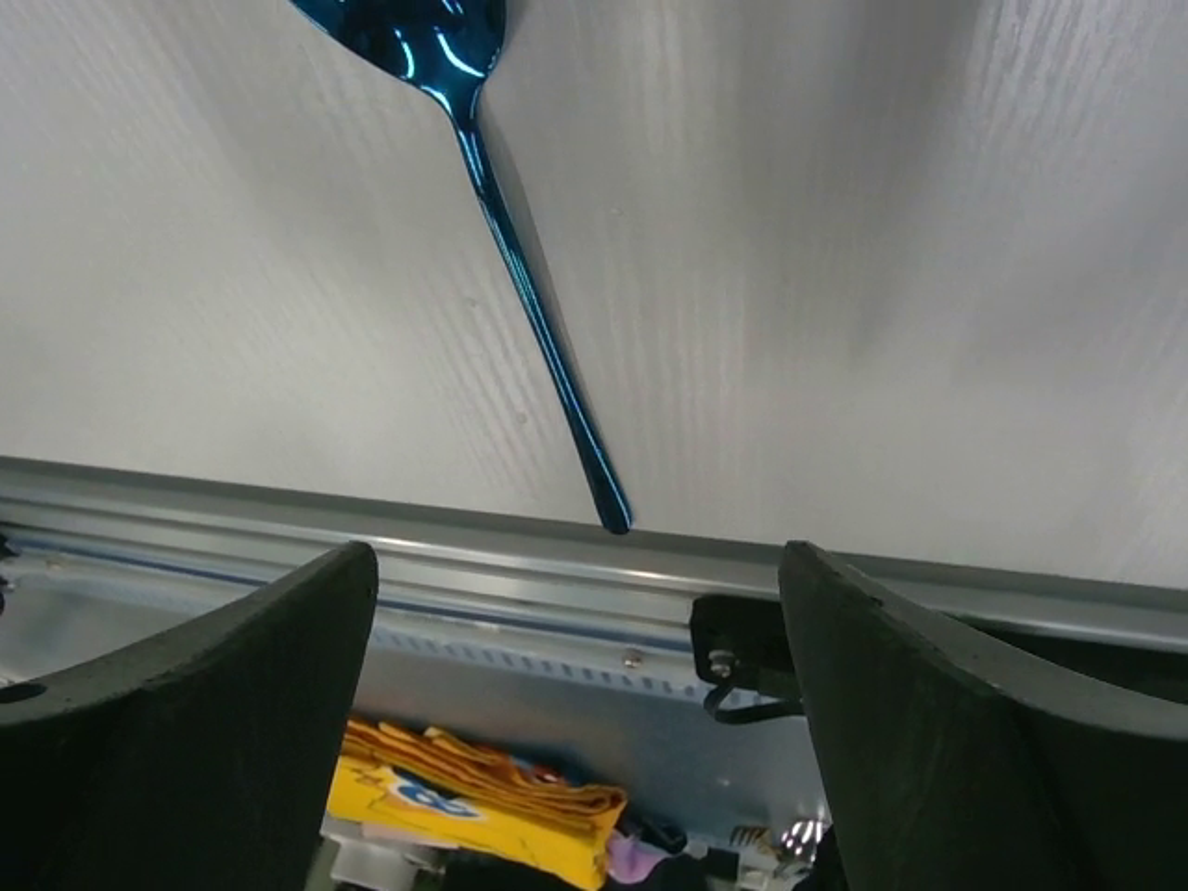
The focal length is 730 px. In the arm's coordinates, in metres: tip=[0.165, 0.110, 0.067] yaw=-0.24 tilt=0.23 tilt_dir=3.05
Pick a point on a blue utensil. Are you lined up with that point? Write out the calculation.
Blue utensil: at (439, 45)
Going straight down, the gripper lands at: (632, 352)
Error right in the image ~ -0.037 m
Error up in the image ~ 0.073 m
Image right, in the arm's axes = (cos(yaw), sin(yaw)) = (cos(-0.24), sin(-0.24)) = (0.971, -0.238)
Image up, in the arm's axes = (-sin(yaw), cos(yaw)) = (0.238, 0.971)
Move = error right * image right + error up * image up = -0.037 * (0.971, -0.238) + 0.073 * (0.238, 0.971) = (-0.019, 0.080) m
Target = tip + move = (0.165, 0.110) + (-0.019, 0.080) = (0.146, 0.190) m
Length of the move = sqrt((-0.019)**2 + 0.080**2) = 0.082 m
Lined up (within 0.02 m)? 0.082 >= 0.02, so no
